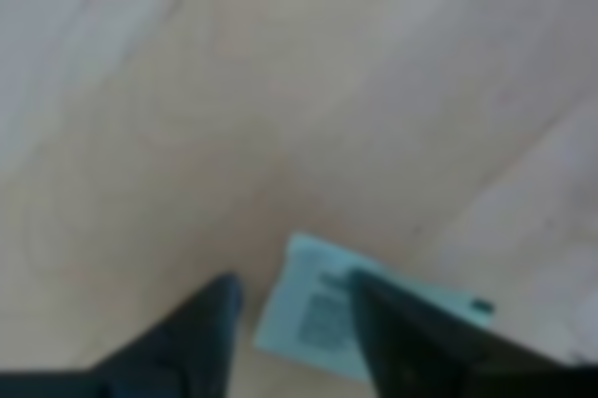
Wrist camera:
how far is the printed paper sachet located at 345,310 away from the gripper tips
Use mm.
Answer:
17
